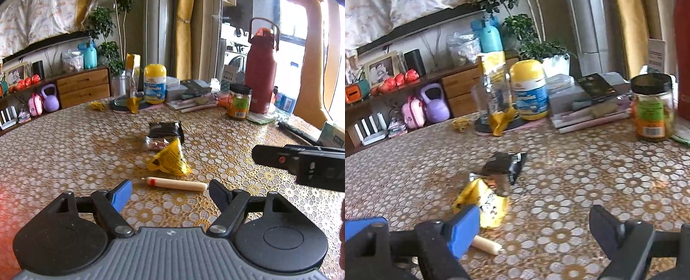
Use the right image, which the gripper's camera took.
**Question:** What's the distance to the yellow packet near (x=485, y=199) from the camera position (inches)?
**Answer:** 10.2

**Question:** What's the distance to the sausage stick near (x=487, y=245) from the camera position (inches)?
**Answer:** 9.0

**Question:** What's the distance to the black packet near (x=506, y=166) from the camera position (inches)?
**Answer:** 12.5

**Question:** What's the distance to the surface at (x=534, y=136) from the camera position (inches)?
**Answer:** 17.2

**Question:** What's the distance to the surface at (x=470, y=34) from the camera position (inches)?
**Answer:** 59.9

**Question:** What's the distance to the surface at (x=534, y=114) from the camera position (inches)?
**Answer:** 18.8

